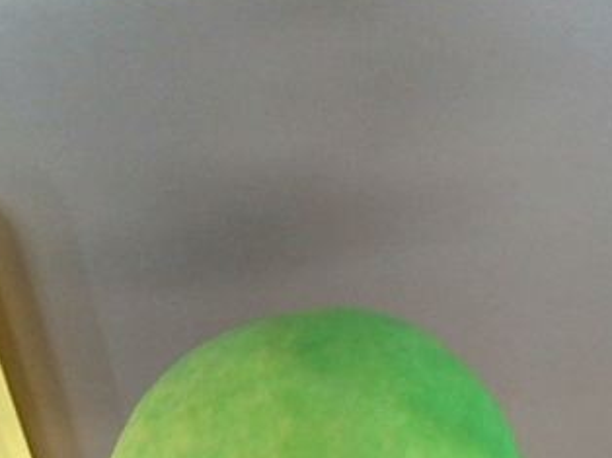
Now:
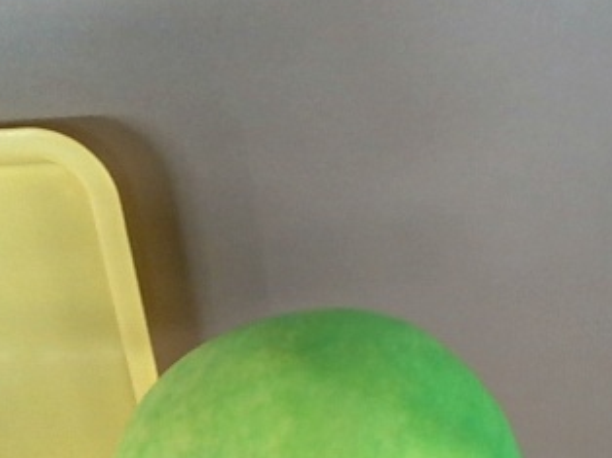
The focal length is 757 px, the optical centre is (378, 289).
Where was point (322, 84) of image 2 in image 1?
[125, 170]
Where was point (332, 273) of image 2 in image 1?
[152, 319]
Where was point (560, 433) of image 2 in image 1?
out of view
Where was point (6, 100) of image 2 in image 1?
out of view
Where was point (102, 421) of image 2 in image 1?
out of view
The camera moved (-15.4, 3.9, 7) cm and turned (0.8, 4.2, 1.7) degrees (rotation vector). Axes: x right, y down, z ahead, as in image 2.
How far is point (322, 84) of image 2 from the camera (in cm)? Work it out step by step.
Match in image 1: (125, 170)
Lens distortion: small
With the camera's turn undone = (125, 170) rotated by (-0.8, -4.2, -1.7) degrees = (59, 186)
Shift in x = 59 − 322 = -263 px
Pixels from centre = 59 − 378 = -319 px
Depth = (focal length × move right − pixels from centre × move ahead) / shift = (757 × (-15.4) − (-319) × 7) / (-263) = (-11657.8 − (-2233)) / (-263) = -9424.8 / (-263) = 35.8 cm
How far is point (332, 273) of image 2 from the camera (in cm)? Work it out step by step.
Match in image 1: (152, 319)
Lens distortion: small
With the camera's turn undone = (152, 319) rotated by (-0.8, -4.2, -1.7) degrees = (91, 338)
Shift in x = 91 − 332 = -241 px
Pixels from centre = 91 − 378 = -287 px
Depth = (focal length × move right − pixels from centre × move ahead) / shift = (757 × (-15.4) − (-287) × 7) / (-241) = (-11657.8 − (-2009)) / (-241) = -9648.8 / (-241) = 40.0 cm
